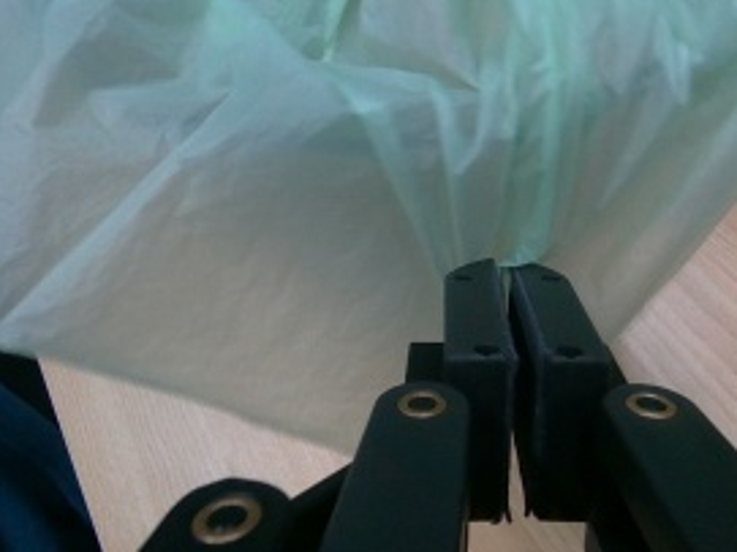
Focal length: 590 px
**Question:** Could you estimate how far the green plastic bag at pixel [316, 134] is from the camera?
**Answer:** approx. 13.2 centimetres

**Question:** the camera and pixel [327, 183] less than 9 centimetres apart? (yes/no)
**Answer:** no

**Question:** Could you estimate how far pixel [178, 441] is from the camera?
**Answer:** approx. 24.4 centimetres

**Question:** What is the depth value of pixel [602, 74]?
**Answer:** approx. 12.2 centimetres

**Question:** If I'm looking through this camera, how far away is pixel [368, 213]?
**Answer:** approx. 14.0 centimetres

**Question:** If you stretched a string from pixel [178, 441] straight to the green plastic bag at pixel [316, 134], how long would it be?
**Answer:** approx. 16.1 centimetres

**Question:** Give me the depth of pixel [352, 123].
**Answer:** approx. 13.0 centimetres

